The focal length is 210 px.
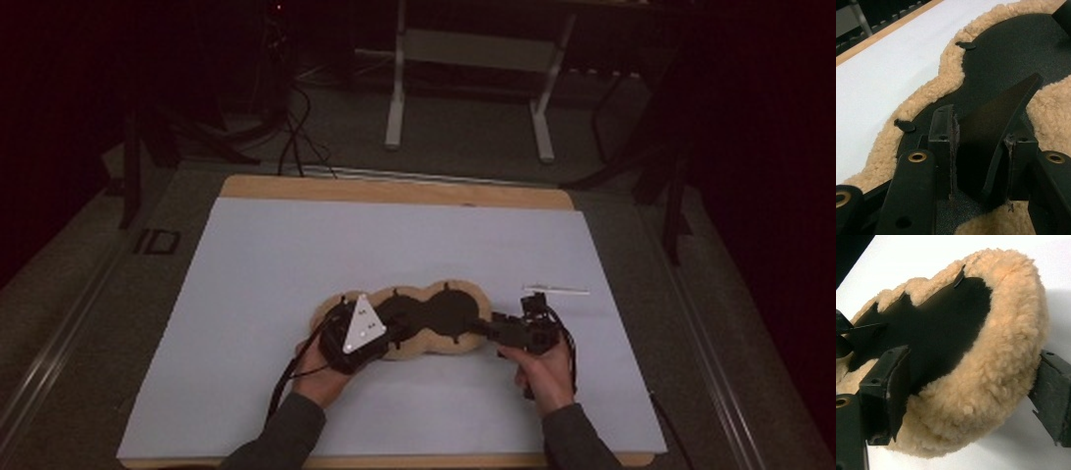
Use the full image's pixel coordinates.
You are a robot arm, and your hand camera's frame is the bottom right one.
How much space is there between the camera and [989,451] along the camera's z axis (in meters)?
0.147

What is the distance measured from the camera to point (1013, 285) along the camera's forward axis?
10.3cm

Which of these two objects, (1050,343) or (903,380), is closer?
(903,380)

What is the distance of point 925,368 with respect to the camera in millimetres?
115

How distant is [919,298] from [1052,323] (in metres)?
0.104

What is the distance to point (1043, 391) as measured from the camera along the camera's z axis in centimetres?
8.3

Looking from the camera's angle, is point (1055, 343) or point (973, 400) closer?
point (973, 400)

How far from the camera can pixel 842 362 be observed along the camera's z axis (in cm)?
19.0

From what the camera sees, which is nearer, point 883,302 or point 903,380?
point 903,380

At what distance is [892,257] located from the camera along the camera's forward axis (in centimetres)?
41.3

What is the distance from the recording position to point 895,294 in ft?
0.657

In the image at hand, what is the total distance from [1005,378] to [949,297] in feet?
0.230

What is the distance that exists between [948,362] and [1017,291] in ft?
0.156

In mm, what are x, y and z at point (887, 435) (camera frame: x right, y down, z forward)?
(-22, 28, 71)

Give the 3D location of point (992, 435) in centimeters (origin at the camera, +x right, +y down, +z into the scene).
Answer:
(2.8, 5.8, 15.0)

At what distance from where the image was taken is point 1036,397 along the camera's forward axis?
0.087 m

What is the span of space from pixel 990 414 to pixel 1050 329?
0.106 metres
